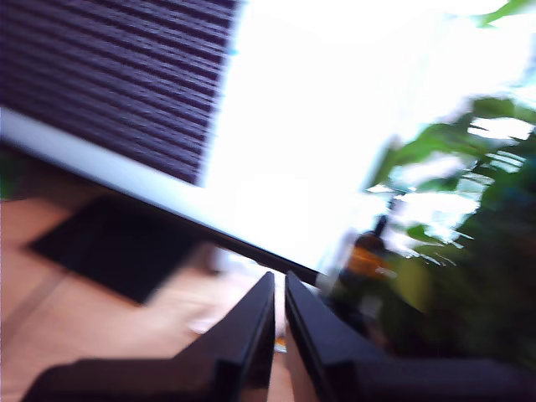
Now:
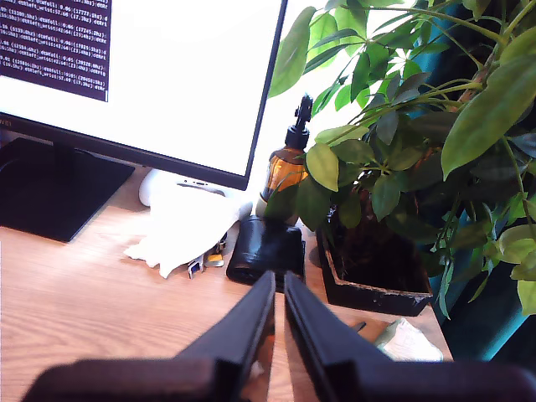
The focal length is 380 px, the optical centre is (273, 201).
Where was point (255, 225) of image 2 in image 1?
hidden
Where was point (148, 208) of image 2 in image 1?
[217, 272]
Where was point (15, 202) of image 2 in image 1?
[99, 256]
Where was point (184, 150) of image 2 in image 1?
[260, 240]
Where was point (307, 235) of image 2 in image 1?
hidden
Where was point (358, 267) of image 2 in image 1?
hidden
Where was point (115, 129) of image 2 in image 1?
[198, 212]
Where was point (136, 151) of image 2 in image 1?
[214, 233]
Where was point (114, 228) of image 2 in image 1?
[183, 293]
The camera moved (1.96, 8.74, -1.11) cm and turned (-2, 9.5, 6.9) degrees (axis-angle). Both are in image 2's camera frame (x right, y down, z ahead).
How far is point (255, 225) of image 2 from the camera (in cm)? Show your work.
Same point in image 1: hidden, so can't triangulate
Depth ≈ 52.0 cm
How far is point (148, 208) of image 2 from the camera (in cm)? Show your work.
Same point in image 1: (217, 272)
Lens distortion: small
Without the rotation = (217, 272) rotated by (2, -9.5, -6.9) degrees = (160, 271)
Disparity in y = 271 - 208 = 63 px
Pixels from centre = 271 - 201 = 70 px
Depth = (focal length * move down - pixels from centre * move ahead) / disparity = (380 * 8.74 - 70 * (-1.11)) / 63 = (3321.2 - (-77.7)) / 63 = 3398.9 / 63 = 54.0 cm
